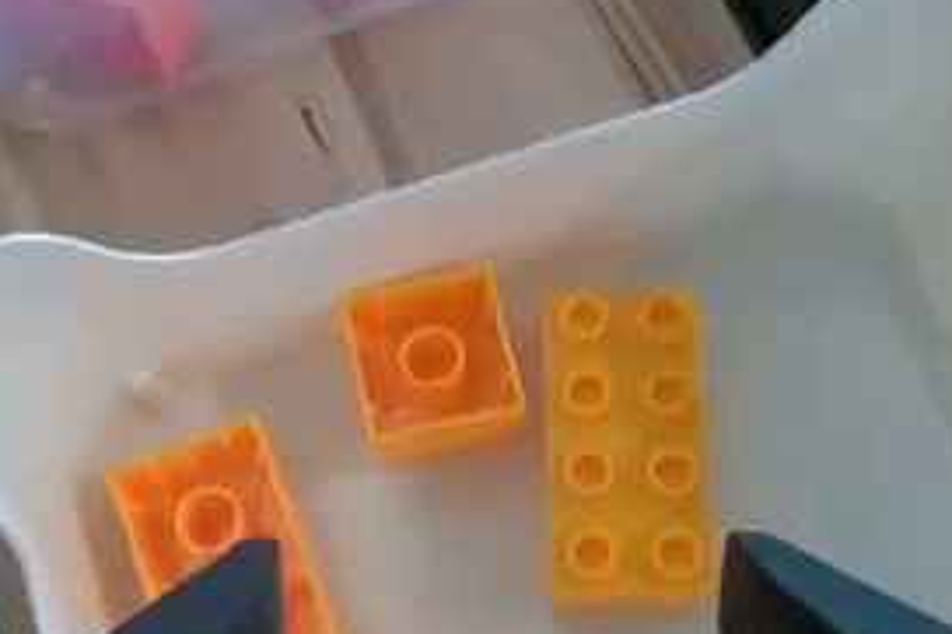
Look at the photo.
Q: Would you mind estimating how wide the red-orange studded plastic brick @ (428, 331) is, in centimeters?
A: Roughly 3.3 cm
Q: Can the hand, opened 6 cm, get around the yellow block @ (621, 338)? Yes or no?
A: Yes
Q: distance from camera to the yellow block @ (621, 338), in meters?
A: Roughly 0.233 m
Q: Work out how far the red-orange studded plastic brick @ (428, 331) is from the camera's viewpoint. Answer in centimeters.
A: Roughly 23.7 cm
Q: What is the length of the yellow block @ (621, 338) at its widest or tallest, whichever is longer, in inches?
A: Roughly 2.5 in
